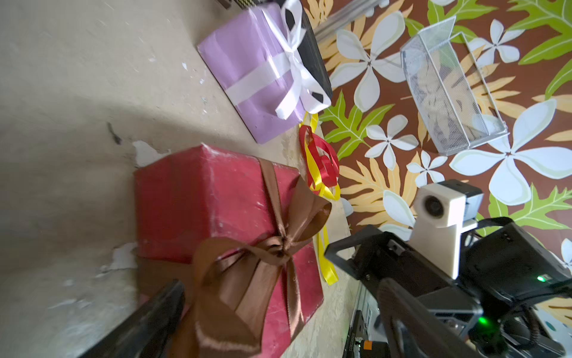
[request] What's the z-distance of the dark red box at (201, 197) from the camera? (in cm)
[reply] 11.1 cm.
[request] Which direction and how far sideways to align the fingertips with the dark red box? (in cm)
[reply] Left: 4.6 cm.
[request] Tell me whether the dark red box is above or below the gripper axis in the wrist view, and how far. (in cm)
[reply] Up: 2.9 cm.
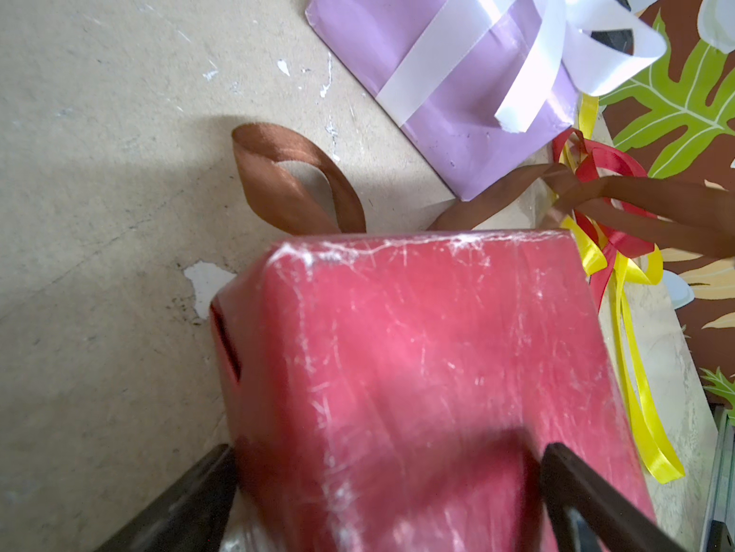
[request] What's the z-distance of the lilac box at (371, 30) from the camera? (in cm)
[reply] 16.3 cm.
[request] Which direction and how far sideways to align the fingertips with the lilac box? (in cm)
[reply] Left: 1.1 cm.
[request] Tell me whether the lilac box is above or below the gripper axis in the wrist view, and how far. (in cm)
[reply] Up: 12.2 cm.
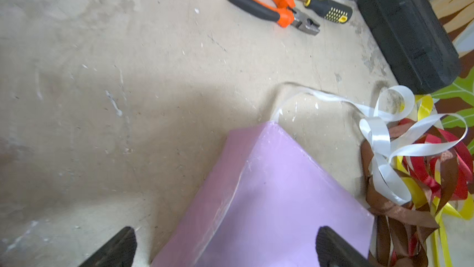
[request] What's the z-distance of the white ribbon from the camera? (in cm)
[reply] 28.6 cm.
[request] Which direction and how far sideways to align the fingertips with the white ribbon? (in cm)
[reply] Right: 24.8 cm.
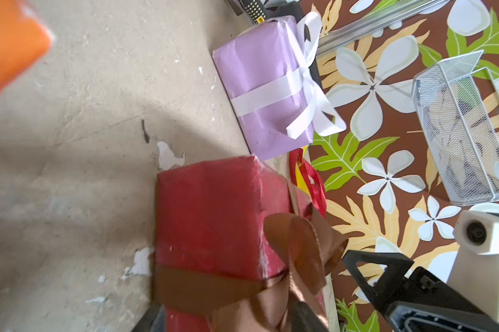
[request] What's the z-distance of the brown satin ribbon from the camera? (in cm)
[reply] 10.8 cm.
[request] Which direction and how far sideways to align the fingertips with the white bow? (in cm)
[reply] Right: 5.8 cm.
